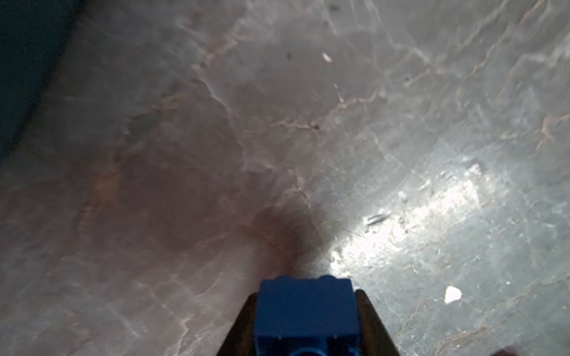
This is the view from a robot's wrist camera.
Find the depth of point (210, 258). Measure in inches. 5.0 inches
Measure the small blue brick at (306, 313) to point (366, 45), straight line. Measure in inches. 3.7 inches
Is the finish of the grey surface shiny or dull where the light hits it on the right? Shiny
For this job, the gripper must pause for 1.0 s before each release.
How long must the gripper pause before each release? 1.0 s
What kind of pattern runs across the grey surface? Pale, marble-like veins
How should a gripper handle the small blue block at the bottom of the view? Hold it by its opposite sides with a gentle, even squeeze.
